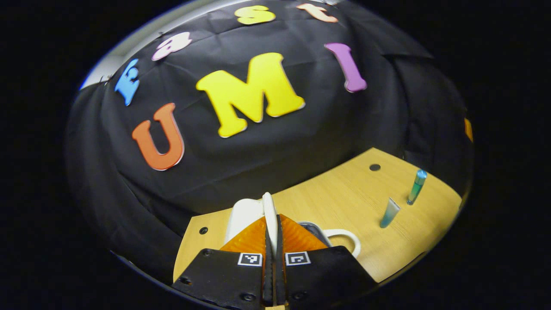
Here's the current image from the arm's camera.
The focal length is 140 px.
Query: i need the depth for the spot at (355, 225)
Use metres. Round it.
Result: About 0.29 metres.
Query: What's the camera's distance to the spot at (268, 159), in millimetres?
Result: About 567 millimetres.
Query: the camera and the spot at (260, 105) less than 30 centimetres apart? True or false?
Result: False.
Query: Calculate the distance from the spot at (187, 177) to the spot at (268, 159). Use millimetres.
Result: About 401 millimetres.
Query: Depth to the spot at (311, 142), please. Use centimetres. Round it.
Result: About 56 centimetres.
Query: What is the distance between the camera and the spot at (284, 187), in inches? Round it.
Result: About 25 inches.
